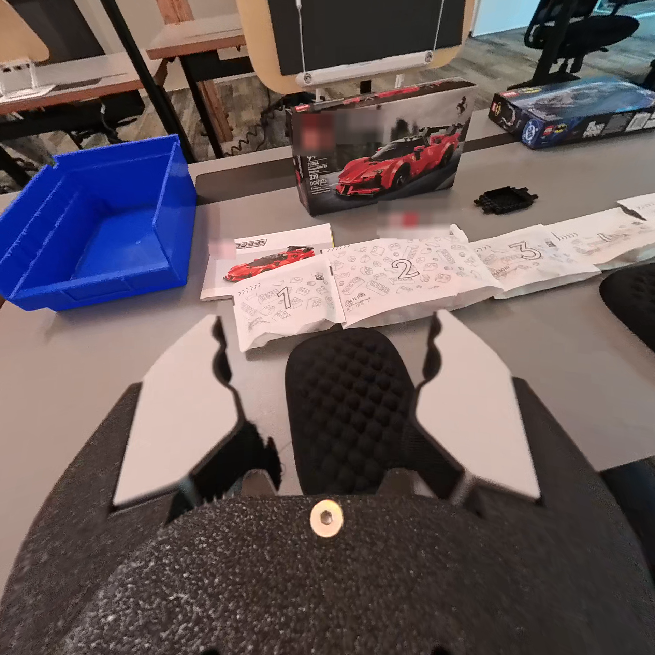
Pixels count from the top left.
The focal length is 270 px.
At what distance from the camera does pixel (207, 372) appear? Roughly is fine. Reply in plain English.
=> Pixel (207, 372) sits about 9 centimetres away.
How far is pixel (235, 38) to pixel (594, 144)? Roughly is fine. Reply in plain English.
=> 149 centimetres
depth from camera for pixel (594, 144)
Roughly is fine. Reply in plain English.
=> About 54 centimetres.
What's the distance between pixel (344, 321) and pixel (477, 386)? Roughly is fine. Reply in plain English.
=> About 24 centimetres, straight-line.
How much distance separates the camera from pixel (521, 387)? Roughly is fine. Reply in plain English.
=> It's roughly 8 centimetres from the lens.
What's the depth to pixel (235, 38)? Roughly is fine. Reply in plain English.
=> 123 centimetres, roughly.
